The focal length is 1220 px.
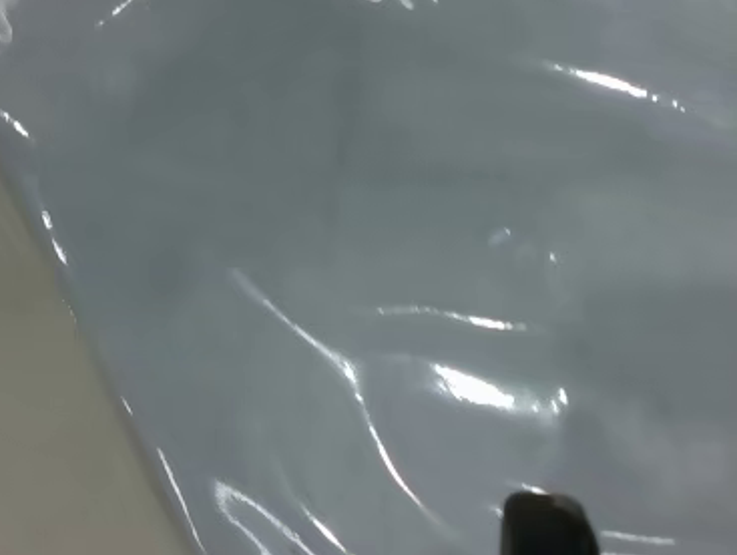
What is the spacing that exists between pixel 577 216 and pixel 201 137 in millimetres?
98

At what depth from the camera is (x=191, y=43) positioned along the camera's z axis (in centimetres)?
31.8

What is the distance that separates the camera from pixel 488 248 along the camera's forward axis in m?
0.303

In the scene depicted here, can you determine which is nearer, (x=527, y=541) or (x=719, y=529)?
(x=527, y=541)

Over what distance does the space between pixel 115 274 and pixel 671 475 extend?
0.147 metres

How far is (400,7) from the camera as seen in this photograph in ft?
1.021

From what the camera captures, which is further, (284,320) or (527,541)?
(284,320)

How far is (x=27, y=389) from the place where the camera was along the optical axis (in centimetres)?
31.8

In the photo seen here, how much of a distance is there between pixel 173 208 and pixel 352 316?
55mm

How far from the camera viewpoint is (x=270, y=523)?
305mm

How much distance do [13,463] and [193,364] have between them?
5.4 cm

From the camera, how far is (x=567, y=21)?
0.998 ft

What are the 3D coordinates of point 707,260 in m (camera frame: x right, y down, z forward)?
(0.081, -0.004, 0.295)

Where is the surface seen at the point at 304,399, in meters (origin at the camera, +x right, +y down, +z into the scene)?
(-0.016, 0.031, 0.306)

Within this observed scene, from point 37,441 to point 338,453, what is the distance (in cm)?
7.9

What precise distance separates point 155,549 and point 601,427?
0.377 ft

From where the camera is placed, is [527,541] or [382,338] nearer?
[527,541]

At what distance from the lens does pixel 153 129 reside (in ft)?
1.044

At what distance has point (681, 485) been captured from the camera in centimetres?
29.2

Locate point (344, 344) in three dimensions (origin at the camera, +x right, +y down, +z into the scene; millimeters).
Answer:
(-6, 17, 306)

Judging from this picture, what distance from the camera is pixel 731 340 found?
29.3cm
